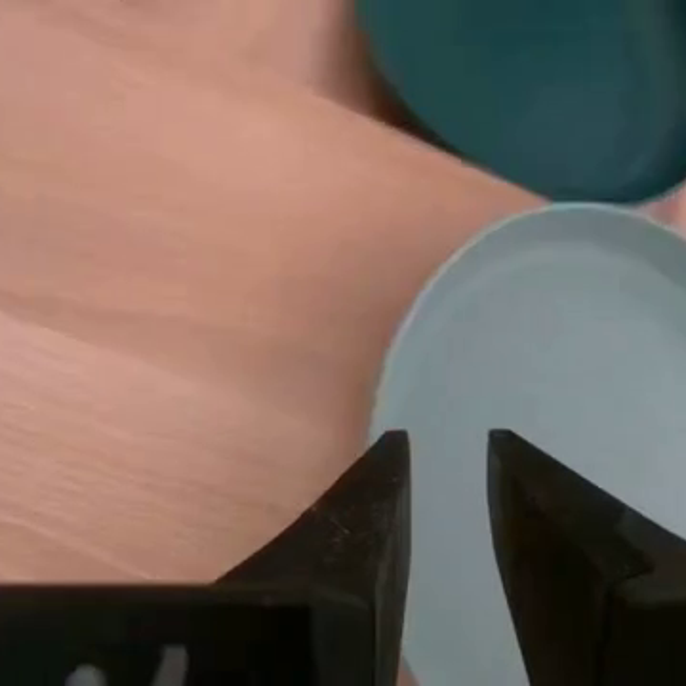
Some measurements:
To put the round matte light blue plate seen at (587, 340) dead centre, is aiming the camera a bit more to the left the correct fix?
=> no
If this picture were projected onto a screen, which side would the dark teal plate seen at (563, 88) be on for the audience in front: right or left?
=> right
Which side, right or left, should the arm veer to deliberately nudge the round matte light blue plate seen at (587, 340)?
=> right
